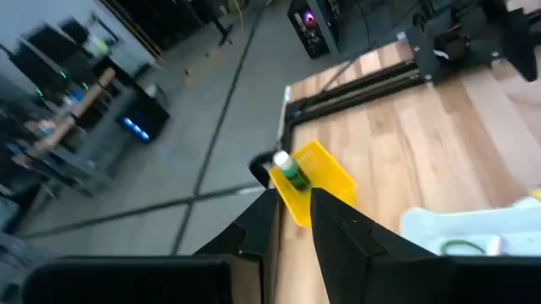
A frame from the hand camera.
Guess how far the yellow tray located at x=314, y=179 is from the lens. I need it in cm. Depth: 54.7 cm.
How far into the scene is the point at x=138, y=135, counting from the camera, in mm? About 3390 mm from the camera.
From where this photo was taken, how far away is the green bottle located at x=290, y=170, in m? The green bottle located at x=290, y=170 sits about 0.496 m away.
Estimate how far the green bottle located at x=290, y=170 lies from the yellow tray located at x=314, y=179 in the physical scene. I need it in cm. Roughly 7.6 cm.
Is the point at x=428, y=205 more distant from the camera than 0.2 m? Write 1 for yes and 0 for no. 1
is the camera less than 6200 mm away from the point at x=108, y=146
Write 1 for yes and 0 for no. 1
